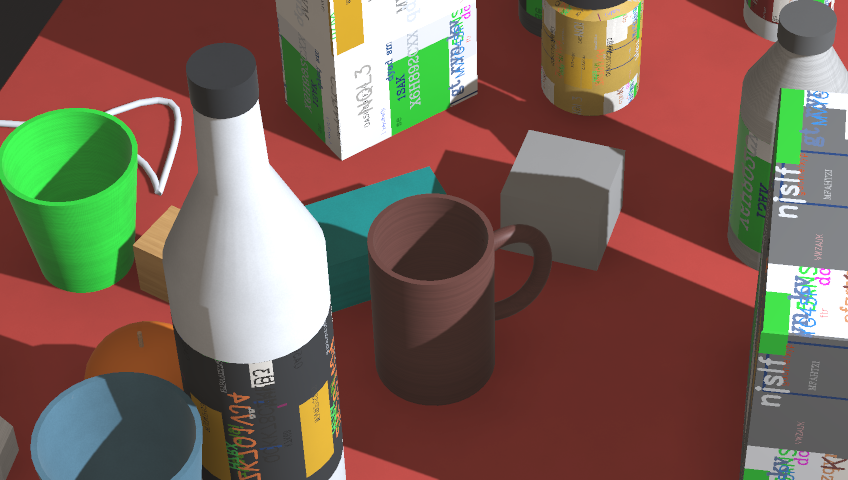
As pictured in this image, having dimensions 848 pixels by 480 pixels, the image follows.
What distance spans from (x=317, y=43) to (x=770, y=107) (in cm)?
27.1

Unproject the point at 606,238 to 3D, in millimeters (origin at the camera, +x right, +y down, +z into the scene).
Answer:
(105, -1, 1288)

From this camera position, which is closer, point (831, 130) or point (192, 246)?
point (192, 246)

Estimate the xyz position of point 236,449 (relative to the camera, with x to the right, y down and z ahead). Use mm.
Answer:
(-91, 102, 1090)

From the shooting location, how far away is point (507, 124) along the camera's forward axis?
53.80 inches

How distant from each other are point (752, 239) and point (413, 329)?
216 millimetres

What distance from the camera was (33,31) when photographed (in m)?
2.872

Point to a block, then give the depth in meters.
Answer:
(565, 196), 1.259 meters

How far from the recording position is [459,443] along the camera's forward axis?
3.927ft

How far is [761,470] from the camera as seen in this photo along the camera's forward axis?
1062 mm

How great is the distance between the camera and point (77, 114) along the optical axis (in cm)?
126.5

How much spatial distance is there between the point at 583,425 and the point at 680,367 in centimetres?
6.8

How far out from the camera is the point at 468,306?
3.826 ft

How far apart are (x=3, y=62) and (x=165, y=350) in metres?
1.735

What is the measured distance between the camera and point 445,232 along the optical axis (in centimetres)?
120.7

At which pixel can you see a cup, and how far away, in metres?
(74, 171), 1.289 metres

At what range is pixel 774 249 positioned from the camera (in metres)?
1.026

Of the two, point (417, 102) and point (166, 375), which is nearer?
point (166, 375)
